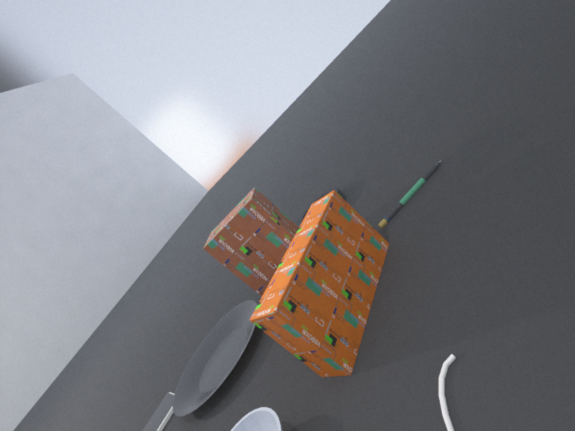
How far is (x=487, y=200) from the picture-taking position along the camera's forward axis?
355 mm

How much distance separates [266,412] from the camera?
341mm

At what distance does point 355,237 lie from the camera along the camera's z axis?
0.406 meters

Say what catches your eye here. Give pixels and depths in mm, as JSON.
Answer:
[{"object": "plate", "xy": [215, 359], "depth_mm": 597}, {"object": "box", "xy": [324, 287], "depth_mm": 351}, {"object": "pen", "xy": [409, 195], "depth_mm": 474}]

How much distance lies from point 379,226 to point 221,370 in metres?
0.321

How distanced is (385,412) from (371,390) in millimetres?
26

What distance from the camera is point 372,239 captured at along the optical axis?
42.2cm

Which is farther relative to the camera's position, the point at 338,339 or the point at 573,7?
the point at 573,7

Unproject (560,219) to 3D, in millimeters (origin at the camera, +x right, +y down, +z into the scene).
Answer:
(207, 3, 274)

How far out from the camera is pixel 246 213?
494 millimetres

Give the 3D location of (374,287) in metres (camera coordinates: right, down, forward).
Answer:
(0.095, 0.079, 0.393)

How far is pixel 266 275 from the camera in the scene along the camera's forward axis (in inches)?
20.70

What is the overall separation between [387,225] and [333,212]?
0.112 m

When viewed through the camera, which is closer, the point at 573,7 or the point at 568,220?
the point at 568,220

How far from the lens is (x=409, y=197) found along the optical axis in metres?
0.474

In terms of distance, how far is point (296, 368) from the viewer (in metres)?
0.405

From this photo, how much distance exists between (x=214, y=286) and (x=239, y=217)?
0.526m
